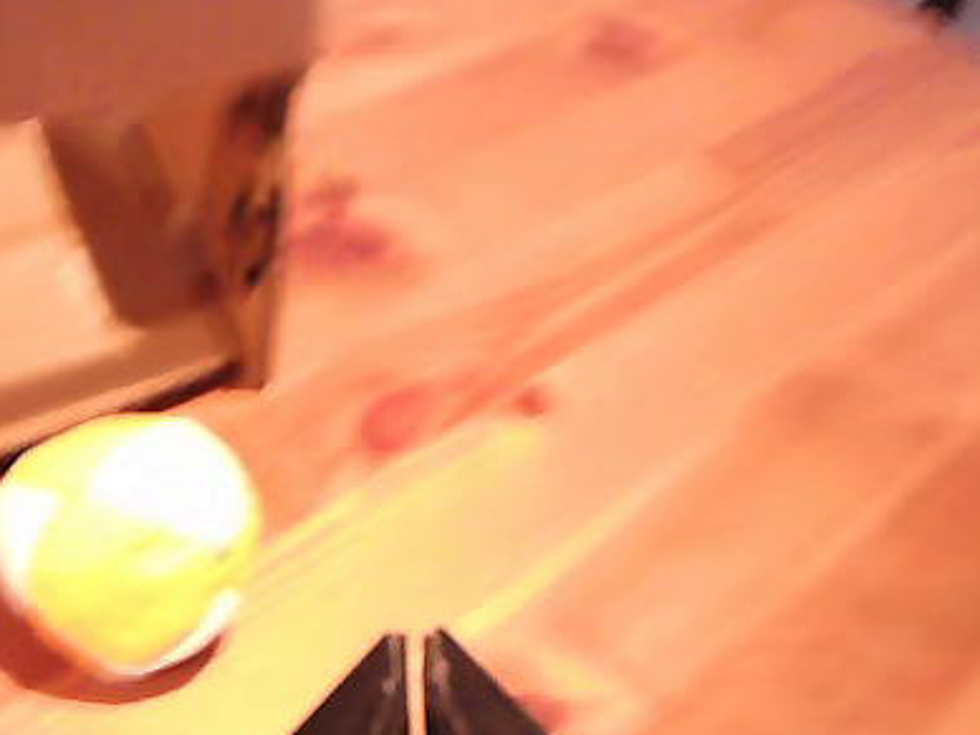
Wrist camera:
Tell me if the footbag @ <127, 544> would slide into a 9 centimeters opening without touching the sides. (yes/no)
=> yes
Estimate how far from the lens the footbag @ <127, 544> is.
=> 22.1 centimeters
